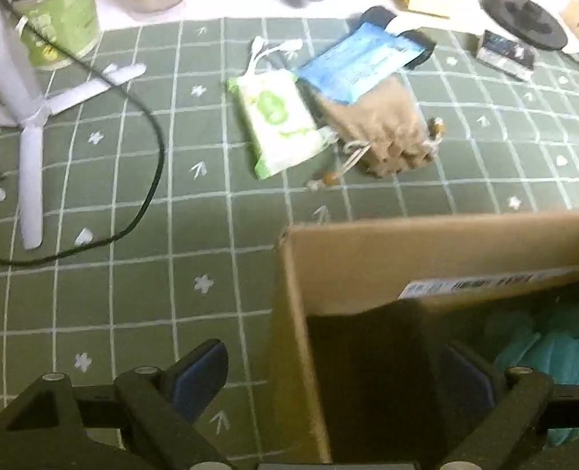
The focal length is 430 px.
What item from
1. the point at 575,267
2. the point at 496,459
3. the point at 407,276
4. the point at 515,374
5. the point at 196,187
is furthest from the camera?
the point at 196,187

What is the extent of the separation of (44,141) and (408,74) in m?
0.382

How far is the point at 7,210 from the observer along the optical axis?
31.5 cm

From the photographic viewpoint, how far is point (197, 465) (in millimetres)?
62

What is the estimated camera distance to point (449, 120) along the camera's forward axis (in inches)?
15.79

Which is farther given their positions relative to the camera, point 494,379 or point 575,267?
point 575,267

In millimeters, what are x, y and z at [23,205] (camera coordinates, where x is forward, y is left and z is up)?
(305, 225, 26)

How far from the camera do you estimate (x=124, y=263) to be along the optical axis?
0.306m

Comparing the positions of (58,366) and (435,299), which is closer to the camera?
(435,299)

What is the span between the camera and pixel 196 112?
375 mm

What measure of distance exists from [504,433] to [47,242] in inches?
13.43

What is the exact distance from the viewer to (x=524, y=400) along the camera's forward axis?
79 mm

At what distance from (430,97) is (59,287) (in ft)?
1.297

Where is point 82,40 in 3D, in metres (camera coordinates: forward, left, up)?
(0.387, 0.230, 0.211)

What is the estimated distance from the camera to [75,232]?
0.313m

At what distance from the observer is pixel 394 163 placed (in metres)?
0.345

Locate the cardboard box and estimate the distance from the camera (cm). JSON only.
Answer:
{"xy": [452, 241], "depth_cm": 16.2}

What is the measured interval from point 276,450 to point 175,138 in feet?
0.877
